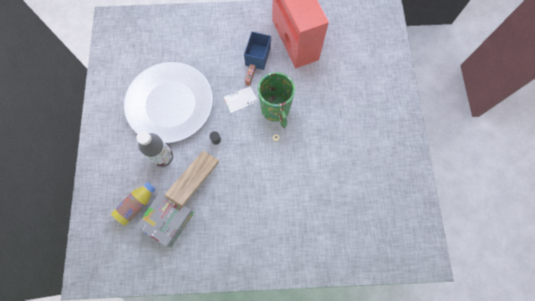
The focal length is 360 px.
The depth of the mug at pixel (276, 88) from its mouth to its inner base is 11.6 cm.
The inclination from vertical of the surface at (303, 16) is 90 deg.
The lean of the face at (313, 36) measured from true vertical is 0 deg.
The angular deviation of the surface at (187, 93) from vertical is 89 deg.
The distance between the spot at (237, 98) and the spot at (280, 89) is 13.1 cm.
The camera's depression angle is 73 deg.
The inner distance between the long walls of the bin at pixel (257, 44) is 5.5 cm.
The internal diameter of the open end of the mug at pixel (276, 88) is 8.7 cm.
